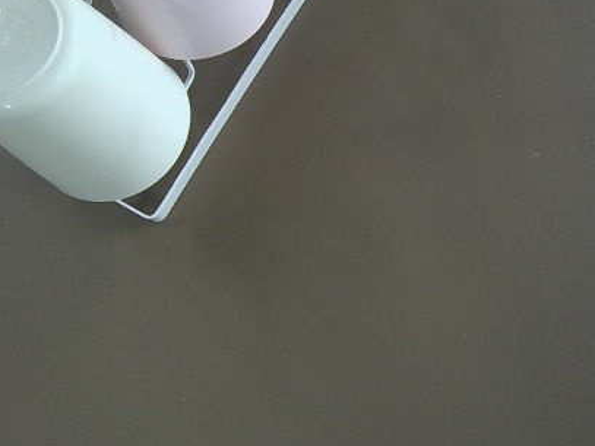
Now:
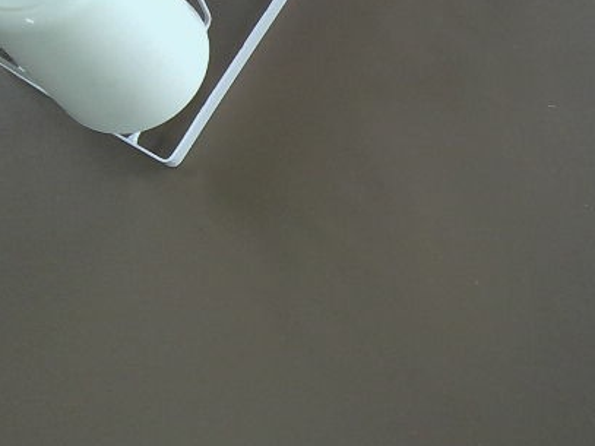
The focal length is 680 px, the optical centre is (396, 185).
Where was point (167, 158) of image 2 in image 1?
[152, 214]
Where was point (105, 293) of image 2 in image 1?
[91, 350]
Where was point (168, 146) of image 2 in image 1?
[153, 202]
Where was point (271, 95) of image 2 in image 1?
[256, 147]
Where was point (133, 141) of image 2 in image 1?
[117, 200]
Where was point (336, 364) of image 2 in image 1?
[323, 420]
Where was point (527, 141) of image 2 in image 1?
[512, 190]
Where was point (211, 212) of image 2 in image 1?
[196, 267]
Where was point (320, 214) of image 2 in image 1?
[306, 267]
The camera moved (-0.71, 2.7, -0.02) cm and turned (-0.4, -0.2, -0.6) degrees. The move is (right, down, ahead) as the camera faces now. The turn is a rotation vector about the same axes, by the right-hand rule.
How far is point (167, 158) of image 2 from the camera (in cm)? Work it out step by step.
In image 1: (152, 214)
Lens distortion: small
Without the rotation = (152, 214) rotated by (0.4, 0.2, 0.6) degrees = (154, 207)
Parallax in y = 207 - 158 = 49 px
Pixels from centre = 207 - 185 = 22 px
Depth = (focal length * move down - pixels from centre * move ahead) / parallax = (680 * 2.7 - 22 * (-0.02)) / 49 = (1836 - (-0.44)) / 49 = 1836.44 / 49 = 37.5 cm
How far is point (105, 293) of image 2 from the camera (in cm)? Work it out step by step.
In image 1: (91, 350)
Lens distortion: small
Without the rotation = (91, 350) rotated by (0.4, 0.2, 0.6) degrees = (93, 342)
Parallax in y = 342 - 293 = 49 px
Pixels from centre = 342 - 185 = 157 px
Depth = (focal length * move down - pixels from centre * move ahead) / parallax = (680 * 2.7 - 157 * (-0.02)) / 49 = (1836 - (-3.14)) / 49 = 1839.14 / 49 = 37.5 cm
